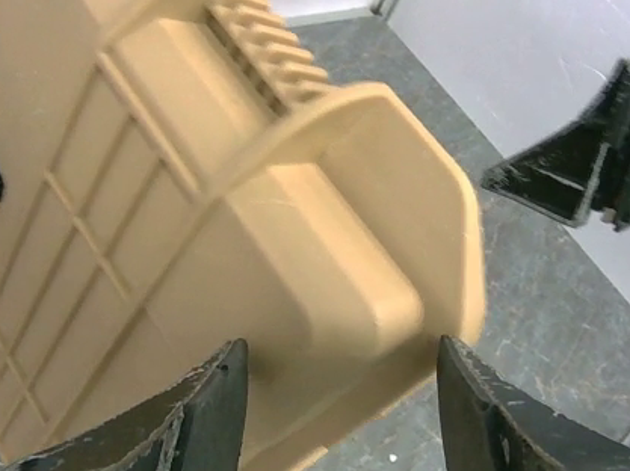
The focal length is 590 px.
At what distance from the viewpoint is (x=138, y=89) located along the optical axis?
6.50 inches

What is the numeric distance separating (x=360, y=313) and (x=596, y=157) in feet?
0.905

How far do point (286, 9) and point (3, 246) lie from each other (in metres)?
0.752

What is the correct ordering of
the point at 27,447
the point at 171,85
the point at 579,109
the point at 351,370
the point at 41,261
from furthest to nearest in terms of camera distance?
1. the point at 579,109
2. the point at 27,447
3. the point at 41,261
4. the point at 171,85
5. the point at 351,370

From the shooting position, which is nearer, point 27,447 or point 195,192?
point 195,192

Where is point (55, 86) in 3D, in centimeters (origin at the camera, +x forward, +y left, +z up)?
(18.9, 8.0, 4.5)

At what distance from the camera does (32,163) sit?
0.669ft

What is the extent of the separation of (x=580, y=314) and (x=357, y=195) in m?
0.697

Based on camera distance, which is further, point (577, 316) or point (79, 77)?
point (577, 316)

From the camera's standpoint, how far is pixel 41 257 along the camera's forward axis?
211 mm

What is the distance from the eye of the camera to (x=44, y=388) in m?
0.223

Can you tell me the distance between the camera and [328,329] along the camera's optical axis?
0.138 meters

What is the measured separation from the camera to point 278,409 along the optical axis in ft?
0.500

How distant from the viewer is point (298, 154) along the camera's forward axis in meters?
0.155

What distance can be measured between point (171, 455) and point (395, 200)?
0.292 feet

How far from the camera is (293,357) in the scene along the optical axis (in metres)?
0.145

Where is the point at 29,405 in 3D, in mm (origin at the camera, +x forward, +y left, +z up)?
(233, 112, -67)

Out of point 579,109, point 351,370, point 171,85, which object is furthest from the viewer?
point 579,109

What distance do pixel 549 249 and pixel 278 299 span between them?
0.741m

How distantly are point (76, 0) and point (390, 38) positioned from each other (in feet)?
2.751

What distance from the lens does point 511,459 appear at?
0.080 meters

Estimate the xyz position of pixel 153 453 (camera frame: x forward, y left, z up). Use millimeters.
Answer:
(79, 22, -30)

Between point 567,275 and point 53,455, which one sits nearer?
point 53,455
